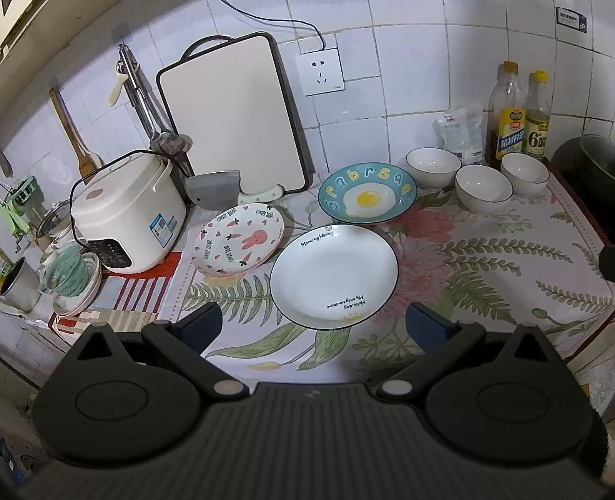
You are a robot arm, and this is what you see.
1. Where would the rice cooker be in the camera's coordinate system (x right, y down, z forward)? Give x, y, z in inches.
(-14.6, -1.7, 19.3)
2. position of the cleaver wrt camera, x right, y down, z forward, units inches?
(-9.2, -4.7, 26.6)
